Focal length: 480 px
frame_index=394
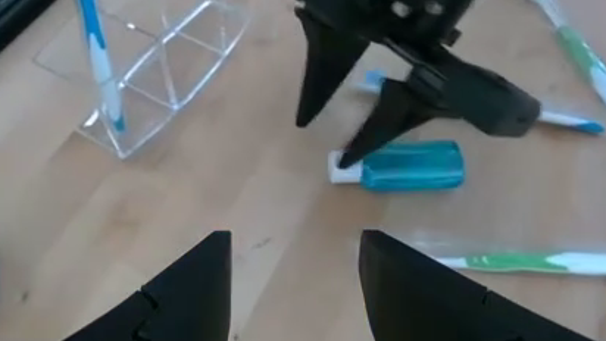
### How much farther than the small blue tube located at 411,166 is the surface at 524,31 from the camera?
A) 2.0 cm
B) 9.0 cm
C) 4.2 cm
B

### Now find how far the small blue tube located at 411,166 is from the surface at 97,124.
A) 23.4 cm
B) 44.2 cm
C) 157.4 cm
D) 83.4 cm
A

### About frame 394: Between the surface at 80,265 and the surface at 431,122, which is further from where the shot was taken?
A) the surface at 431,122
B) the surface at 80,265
A

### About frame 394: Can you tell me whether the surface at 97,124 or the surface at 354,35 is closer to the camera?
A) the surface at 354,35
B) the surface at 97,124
A

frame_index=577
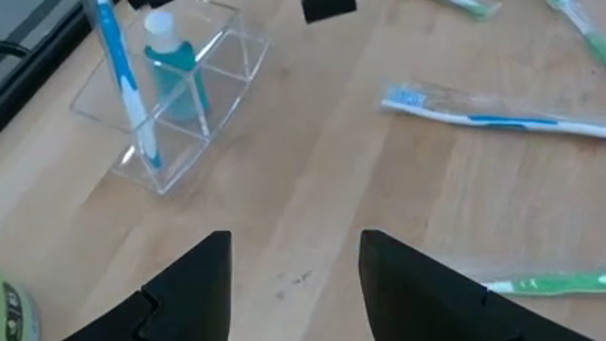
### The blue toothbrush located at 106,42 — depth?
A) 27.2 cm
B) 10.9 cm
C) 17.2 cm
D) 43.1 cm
A

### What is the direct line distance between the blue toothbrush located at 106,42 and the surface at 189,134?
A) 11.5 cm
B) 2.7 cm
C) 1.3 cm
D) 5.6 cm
A

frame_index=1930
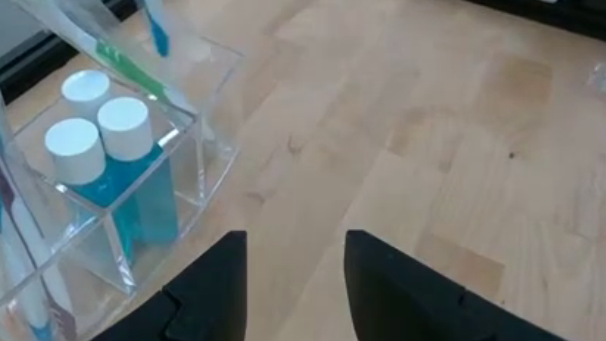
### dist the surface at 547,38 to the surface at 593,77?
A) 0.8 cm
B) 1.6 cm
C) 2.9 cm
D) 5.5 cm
D

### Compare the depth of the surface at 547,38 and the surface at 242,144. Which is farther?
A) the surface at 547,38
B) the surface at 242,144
A

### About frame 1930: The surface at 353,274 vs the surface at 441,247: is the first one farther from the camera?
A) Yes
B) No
B

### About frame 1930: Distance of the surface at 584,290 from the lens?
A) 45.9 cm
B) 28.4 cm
B

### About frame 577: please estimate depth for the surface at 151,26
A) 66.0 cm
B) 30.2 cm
B

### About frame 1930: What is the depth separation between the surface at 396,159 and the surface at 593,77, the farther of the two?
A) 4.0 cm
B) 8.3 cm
B

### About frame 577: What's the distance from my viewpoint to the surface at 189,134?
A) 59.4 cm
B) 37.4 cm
B

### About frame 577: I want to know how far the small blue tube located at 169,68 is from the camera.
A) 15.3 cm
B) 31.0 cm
B

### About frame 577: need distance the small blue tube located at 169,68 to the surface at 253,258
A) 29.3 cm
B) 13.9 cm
B

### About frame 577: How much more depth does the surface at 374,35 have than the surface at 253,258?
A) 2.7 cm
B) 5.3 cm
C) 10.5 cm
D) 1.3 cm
C

